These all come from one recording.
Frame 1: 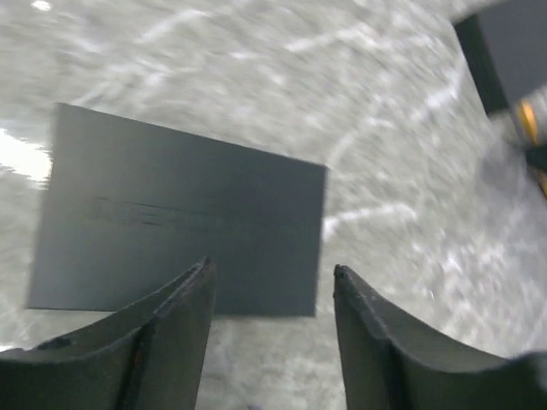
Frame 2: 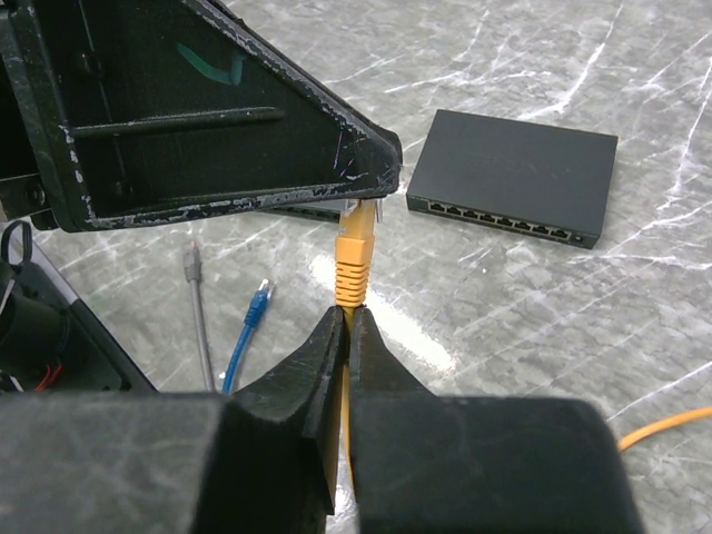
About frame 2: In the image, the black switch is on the right.
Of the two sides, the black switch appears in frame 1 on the right.
